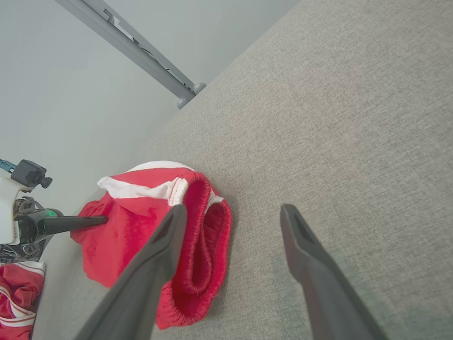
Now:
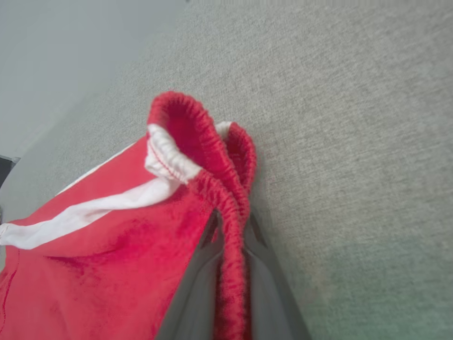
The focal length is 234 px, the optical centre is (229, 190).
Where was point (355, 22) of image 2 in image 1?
[215, 148]
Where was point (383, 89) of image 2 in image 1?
[218, 178]
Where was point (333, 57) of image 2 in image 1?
[206, 164]
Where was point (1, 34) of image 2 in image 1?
[52, 140]
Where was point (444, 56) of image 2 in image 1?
[236, 163]
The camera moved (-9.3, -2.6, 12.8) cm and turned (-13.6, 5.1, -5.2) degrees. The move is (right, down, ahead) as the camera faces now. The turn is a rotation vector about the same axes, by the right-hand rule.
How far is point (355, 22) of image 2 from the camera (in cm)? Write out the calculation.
Match in image 1: (215, 148)
Lens distortion: small
With the camera's turn undone = (215, 148) rotated by (13.6, -5.1, 5.2) degrees = (199, 84)
Parallax in x = 199 - 355 = -156 px
Pixels from centre = 199 - 229 = -30 px
Depth = (focal length · move right - pixels from centre · move ahead) / parallax = (234 · (-9.3) - (-30) · 12.8) / (-156) = (-2176.2 - (-384)) / (-156) = -1792.2 / (-156) = 11.5 cm
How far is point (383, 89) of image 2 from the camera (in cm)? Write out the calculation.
Match in image 1: (218, 178)
Lens distortion: small
With the camera's turn undone = (218, 178) rotated by (13.6, -5.1, 5.2) degrees = (200, 118)
Parallax in x = 200 - 383 = -183 px
Pixels from centre = 200 - 229 = -29 px
Depth = (focal length · move right - pixels from centre · move ahead) / parallax = (234 · (-9.3) - (-29) · 12.8) / (-183) = (-2176.2 - (-371.2)) / (-183) = -1805 / (-183) = 9.9 cm
